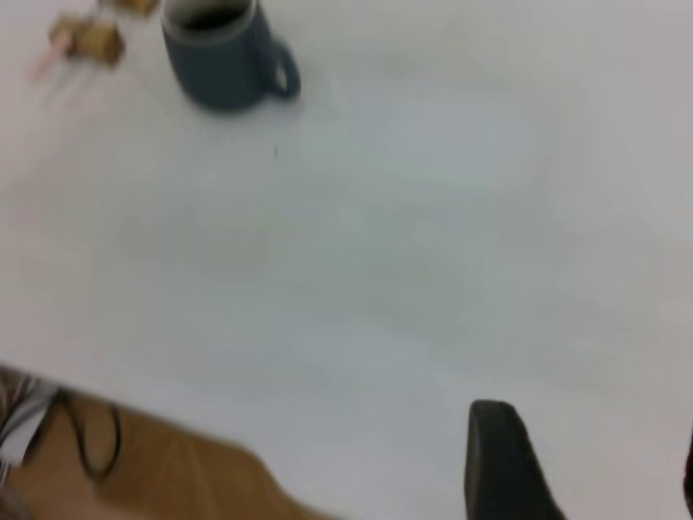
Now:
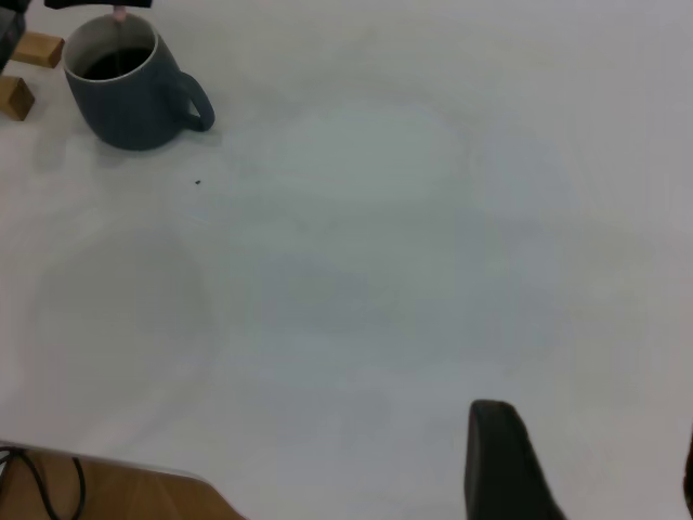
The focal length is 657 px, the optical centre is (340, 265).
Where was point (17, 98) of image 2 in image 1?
[110, 43]
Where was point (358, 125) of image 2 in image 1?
[447, 111]
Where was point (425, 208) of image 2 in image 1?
[507, 204]
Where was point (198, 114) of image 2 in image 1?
[285, 81]
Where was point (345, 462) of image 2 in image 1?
[396, 452]
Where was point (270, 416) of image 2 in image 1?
[323, 394]
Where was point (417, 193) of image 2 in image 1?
[501, 188]
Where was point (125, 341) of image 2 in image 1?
[188, 299]
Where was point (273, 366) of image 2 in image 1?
[332, 345]
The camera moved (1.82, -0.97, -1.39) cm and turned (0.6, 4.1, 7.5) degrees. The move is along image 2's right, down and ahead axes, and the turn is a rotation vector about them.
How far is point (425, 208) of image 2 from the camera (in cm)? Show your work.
Match in image 1: (507, 204)
Lens distortion: small
Without the rotation = (507, 204) rotated by (-0.6, -4.1, -7.5) degrees = (449, 194)
Parallax in x = 449 − 425 = 24 px
Pixels from centre = 449 − 340 = 109 px
Depth = (focal length × move right − pixels from centre × move ahead) ÷ parallax = (657 × 1.82 − 109 × (-1.39)) ÷ 24 = (1195.74 − (-151.51)) ÷ 24 = 1347.25 ÷ 24 = 56.1 cm
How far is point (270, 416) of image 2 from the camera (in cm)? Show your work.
Match in image 1: (323, 394)
Lens distortion: small
Without the rotation = (323, 394) rotated by (-0.6, -4.1, -7.5) degrees = (293, 406)
Parallax in x = 293 − 270 = 23 px
Pixels from centre = 293 − 340 = -47 px
Depth = (focal length × move right − pixels from centre × move ahead) ÷ parallax = (657 × 1.82 − (-47) × (-1.39)) ÷ 23 = (1195.74 − 65.33) ÷ 23 = 1130.41 ÷ 23 = 49.1 cm
